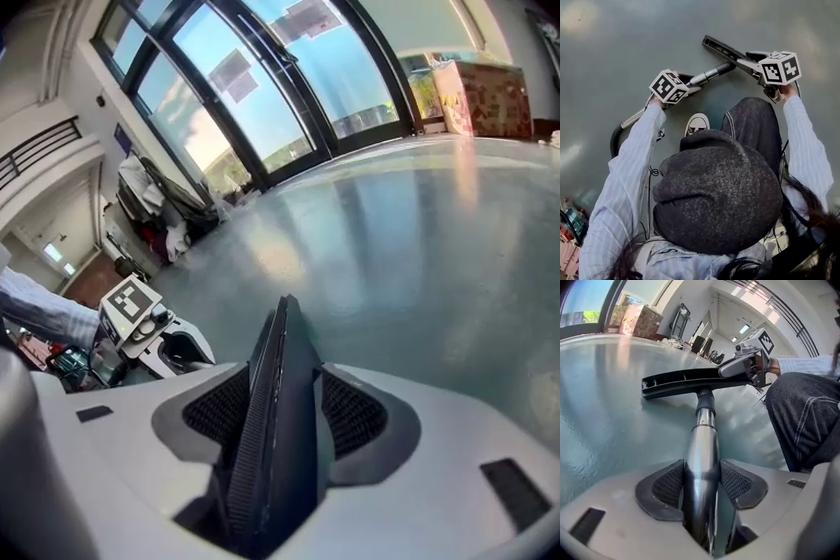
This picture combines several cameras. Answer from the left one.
The range from the camera to the point at 214,308 is 41.8 cm.
The distance from the point at 179,186 to the point at 214,308 is 200.7 cm.
The nearer to the camera, of the point at 281,283 and the point at 187,357, is the point at 187,357.
The distance from the camera to the point at 229,165 is 175.1 cm.
